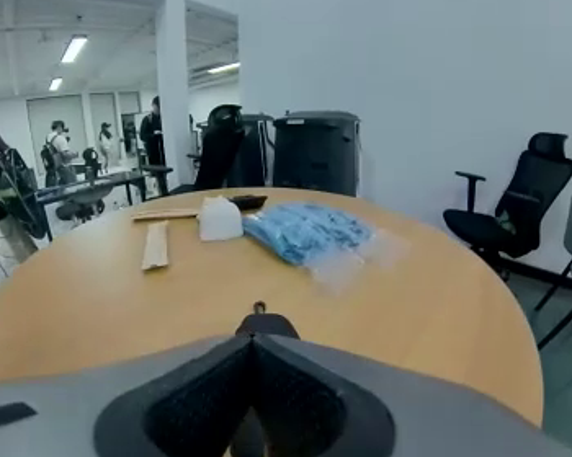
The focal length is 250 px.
**Question:** dist the spot at pixel (286, 102) to the spot at pixel (393, 323), in metres? No need to be exact. Return JSON.
**Answer:** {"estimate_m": 2.4}

**Question:** Does the camera see the spot at pixel (116, 41) at a greater distance than the spot at pixel (281, 142)? Return JSON.
**Answer:** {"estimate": true}

**Question:** The spot at pixel (401, 252) is how far from the camera, in metres? No need to be exact. Return JSON.
**Answer:** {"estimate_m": 0.5}

**Question:** Measure the straight-line distance from the spot at pixel (281, 142) to the spot at pixel (116, 41). (in metres) No need to be exact. Return JSON.
**Answer:** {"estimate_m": 3.4}

**Question:** Depth to the spot at pixel (286, 102), please. (in metres) No need to be exact. Return JSON.
**Answer:** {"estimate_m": 2.2}

